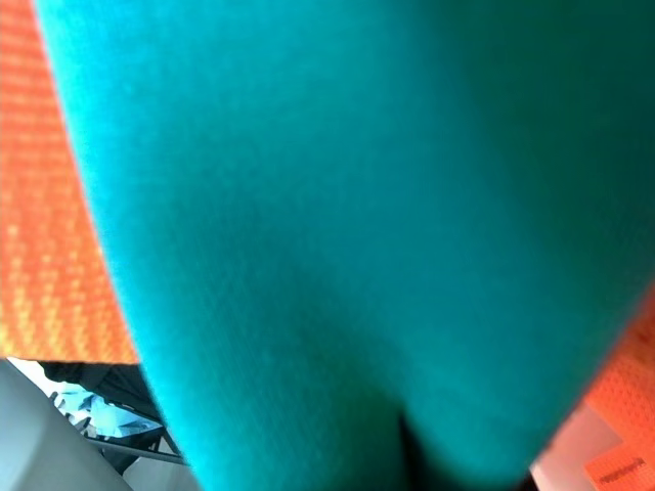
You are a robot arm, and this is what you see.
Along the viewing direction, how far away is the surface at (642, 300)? 6.3 centimetres
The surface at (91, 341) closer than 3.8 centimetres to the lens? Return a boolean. False
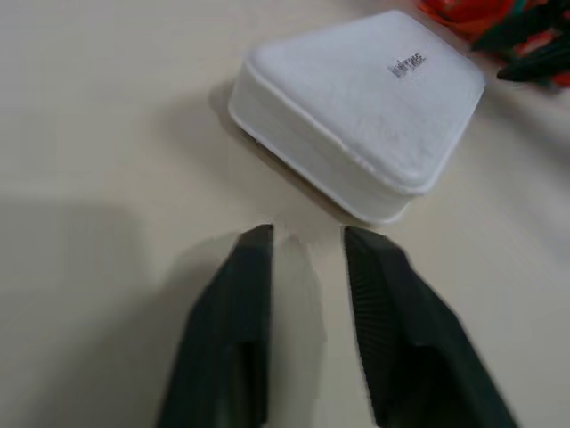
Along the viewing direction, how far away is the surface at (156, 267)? 10.4 centimetres
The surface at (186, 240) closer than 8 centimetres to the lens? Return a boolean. False
